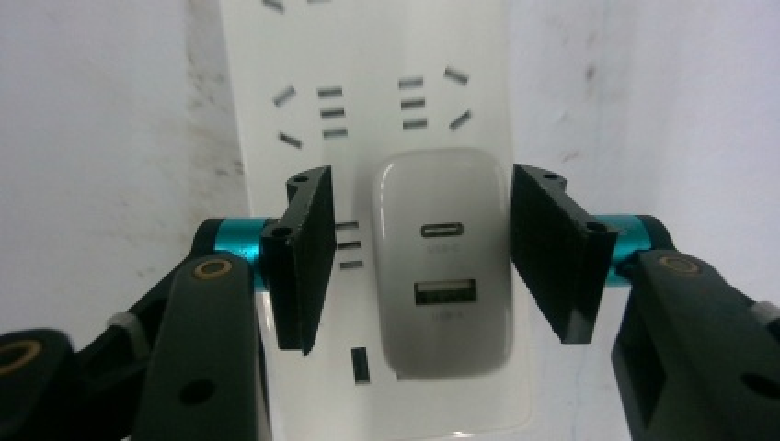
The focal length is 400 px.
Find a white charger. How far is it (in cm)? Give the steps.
Pixel: (446, 263)
Endpoints: (376, 267), (509, 261)
Size in the image = sqrt((509 - 376)^2 + (267 - 261)^2) = 133 px
Physical size ≈ 3.3 cm
Distance = focal length * physical size / size in the image = 400 * 3.3 / 133 = 9.9 cm
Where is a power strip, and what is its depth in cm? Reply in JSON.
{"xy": [368, 83], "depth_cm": 12.3}
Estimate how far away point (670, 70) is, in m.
0.151
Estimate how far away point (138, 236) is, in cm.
15.8
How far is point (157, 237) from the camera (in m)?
0.158
